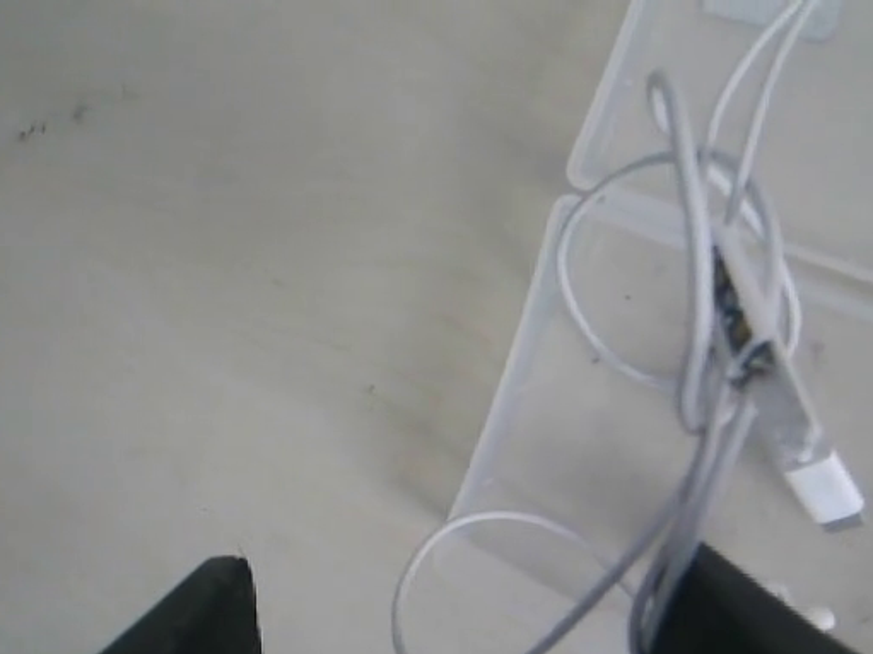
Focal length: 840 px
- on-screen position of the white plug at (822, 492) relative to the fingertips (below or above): Above
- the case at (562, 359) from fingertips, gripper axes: Right by 28 mm / up by 10 mm / forward by 82 mm
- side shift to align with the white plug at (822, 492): Right by 76 mm
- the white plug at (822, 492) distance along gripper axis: 50 mm
